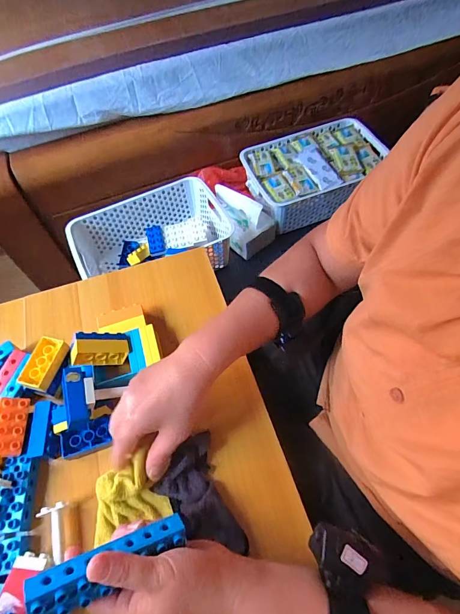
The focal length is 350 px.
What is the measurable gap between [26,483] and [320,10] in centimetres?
109.5

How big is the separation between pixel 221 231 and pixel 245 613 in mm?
648

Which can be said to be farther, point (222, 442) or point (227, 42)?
point (227, 42)

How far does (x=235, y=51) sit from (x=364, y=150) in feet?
1.213

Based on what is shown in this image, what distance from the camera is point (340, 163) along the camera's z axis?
0.791 meters

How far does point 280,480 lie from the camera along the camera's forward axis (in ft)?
1.370

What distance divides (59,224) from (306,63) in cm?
70.9

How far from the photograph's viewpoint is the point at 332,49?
845 millimetres

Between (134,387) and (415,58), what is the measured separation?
1.075m

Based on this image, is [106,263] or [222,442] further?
[106,263]

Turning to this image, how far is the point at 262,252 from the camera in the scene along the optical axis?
83.2 centimetres

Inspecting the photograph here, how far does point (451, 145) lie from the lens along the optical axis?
25.0cm

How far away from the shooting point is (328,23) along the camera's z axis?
2.710ft

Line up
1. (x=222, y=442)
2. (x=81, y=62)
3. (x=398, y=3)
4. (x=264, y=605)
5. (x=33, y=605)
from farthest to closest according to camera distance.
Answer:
(x=398, y=3)
(x=81, y=62)
(x=222, y=442)
(x=264, y=605)
(x=33, y=605)

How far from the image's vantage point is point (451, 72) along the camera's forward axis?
0.971m

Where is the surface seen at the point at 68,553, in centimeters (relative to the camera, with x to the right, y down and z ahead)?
(-16.9, 25.7, 36.9)

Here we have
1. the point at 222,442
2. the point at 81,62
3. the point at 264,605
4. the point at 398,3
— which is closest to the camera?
the point at 264,605

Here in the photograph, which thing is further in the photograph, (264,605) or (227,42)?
(227,42)

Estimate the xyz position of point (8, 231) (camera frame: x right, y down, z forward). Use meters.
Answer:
(-0.520, -0.177, 0.830)

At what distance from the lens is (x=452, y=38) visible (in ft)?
3.017

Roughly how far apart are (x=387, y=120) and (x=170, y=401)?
1.056m

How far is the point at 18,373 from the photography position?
458 millimetres

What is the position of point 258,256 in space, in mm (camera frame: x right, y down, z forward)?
(67, -118, 830)
